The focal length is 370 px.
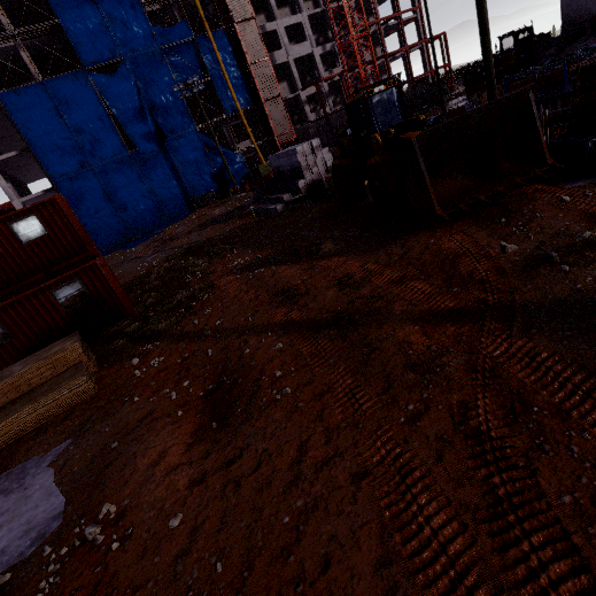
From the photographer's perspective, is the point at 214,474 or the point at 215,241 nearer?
the point at 214,474

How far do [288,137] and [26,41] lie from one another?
2731 cm

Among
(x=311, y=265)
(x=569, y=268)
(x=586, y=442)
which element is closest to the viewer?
(x=586, y=442)

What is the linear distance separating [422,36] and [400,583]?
71.4 m

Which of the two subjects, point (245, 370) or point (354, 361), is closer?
point (354, 361)

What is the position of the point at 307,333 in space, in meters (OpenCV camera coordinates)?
(0.21, 0.83, 8.40)

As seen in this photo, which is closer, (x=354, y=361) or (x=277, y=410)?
(x=277, y=410)

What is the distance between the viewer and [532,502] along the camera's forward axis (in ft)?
12.1

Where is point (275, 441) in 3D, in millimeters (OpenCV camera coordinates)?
(-366, 2313, 5807)

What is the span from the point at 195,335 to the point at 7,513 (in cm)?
558

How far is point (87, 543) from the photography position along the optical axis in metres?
5.27

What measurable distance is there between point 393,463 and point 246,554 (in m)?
2.13

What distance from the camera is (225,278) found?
14.6 m

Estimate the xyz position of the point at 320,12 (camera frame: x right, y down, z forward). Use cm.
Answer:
(305, -3764, 5013)

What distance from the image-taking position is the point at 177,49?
133 ft

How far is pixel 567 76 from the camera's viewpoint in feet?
75.0

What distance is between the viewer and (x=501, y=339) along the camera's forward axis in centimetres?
597

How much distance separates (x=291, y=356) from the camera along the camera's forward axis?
7.84m

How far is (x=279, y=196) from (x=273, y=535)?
21242 mm

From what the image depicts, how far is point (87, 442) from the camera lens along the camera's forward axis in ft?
25.1

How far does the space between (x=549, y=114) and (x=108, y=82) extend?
127 feet

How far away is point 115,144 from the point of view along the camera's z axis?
38.9 meters

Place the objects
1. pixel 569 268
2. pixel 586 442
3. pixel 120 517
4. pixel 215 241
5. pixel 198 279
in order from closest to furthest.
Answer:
1. pixel 586 442
2. pixel 120 517
3. pixel 569 268
4. pixel 198 279
5. pixel 215 241
